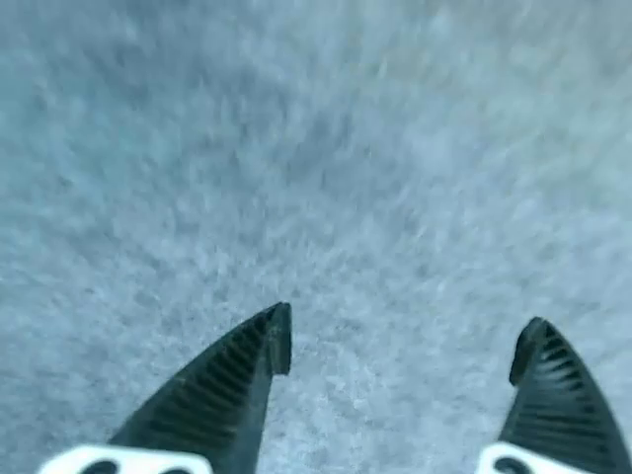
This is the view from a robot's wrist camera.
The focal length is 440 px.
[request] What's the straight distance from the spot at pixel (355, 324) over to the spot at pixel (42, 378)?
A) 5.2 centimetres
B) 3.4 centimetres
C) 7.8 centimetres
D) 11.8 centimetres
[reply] D)
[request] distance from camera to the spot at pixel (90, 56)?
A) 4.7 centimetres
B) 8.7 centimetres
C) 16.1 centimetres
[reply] C)
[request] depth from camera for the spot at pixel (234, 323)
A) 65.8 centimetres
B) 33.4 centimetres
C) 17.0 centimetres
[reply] C)
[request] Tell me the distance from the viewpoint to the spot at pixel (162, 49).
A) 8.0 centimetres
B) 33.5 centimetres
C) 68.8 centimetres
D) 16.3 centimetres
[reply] D)
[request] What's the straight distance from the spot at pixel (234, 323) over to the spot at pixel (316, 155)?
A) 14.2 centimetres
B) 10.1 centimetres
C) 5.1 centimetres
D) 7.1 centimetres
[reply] D)
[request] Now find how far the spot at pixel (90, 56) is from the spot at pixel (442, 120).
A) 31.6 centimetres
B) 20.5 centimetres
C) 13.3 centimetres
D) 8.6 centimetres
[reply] C)
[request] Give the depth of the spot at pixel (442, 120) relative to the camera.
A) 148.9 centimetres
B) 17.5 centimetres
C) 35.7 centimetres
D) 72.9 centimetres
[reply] B)
